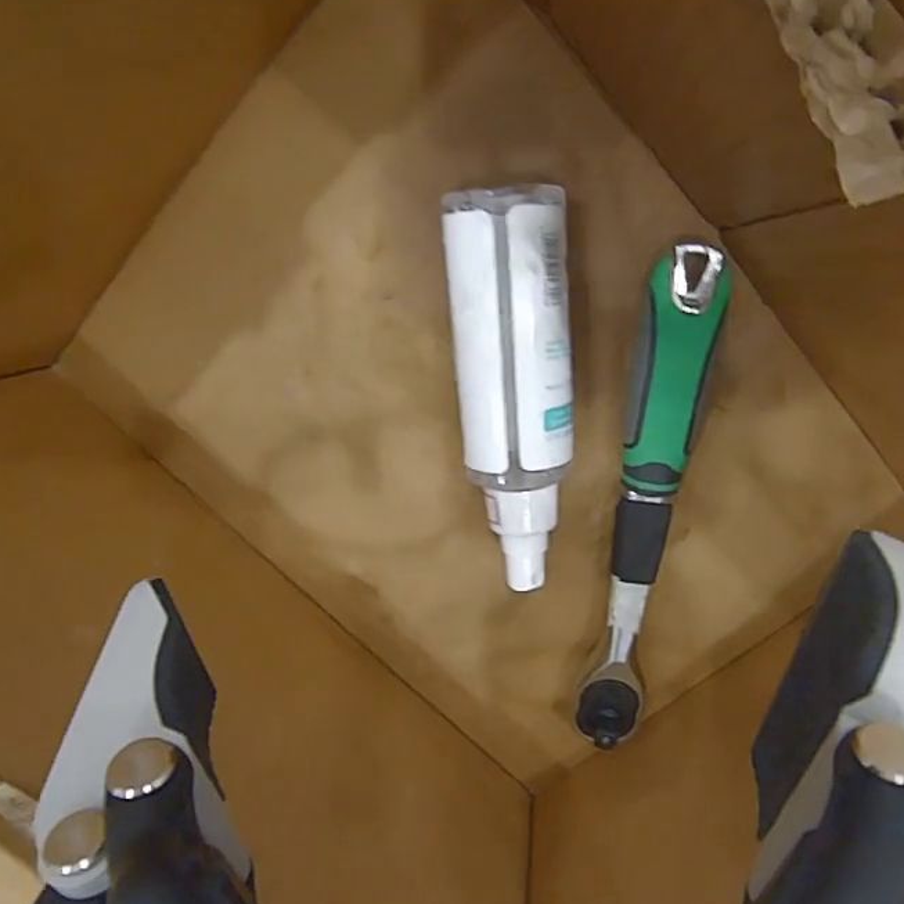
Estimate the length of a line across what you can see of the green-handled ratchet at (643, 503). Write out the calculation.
Physical size: about 20.6 cm
Endpoints: (593, 742), (700, 241)
Size in the image = sqrt((700 - 593)^2 + (742 - 241)^2) = 512 px
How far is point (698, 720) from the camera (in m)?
0.288
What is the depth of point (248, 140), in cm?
23.4
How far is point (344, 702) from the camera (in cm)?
26.8
